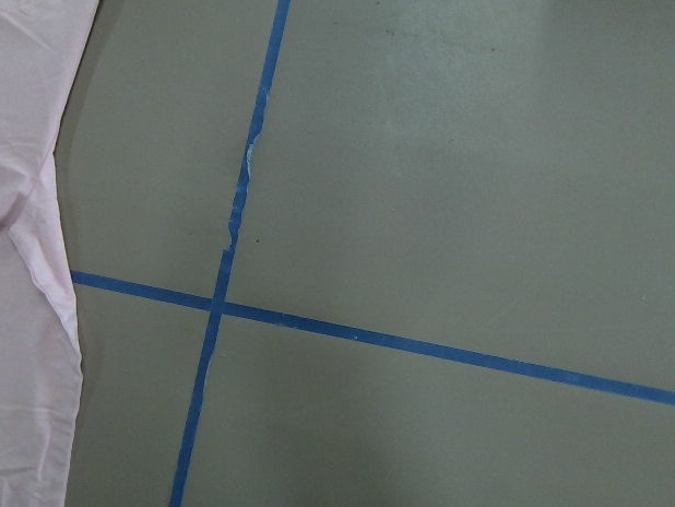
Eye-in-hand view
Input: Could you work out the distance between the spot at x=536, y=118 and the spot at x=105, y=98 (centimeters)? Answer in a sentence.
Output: I get 35.0 cm.
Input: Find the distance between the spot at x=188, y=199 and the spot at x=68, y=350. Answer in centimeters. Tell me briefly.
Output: Looks like 15.5 cm.
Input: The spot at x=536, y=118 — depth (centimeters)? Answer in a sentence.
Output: Its depth is about 39.9 cm.
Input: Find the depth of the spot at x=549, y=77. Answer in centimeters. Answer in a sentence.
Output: That's 40.0 cm.
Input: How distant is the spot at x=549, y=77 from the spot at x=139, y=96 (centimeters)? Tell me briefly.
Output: Roughly 33.2 cm in a straight line.
